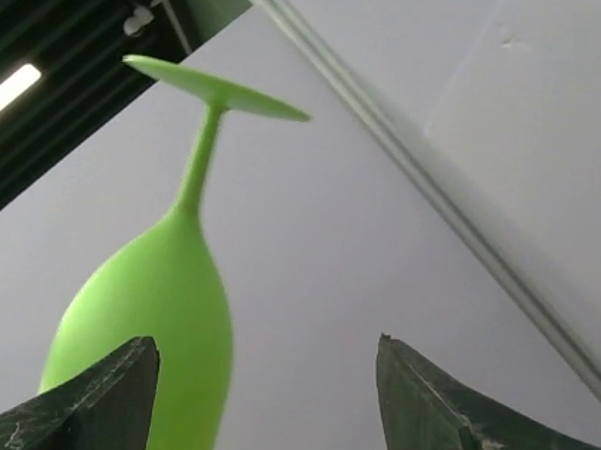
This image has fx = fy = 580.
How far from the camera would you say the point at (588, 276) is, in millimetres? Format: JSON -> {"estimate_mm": 637}
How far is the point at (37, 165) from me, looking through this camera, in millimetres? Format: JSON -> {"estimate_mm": 2744}
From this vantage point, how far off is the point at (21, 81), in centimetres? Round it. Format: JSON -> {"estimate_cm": 235}
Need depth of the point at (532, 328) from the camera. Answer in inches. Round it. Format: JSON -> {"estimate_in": 32}
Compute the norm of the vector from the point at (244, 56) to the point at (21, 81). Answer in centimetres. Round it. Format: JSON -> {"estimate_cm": 182}
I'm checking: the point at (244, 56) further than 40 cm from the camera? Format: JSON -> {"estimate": true}
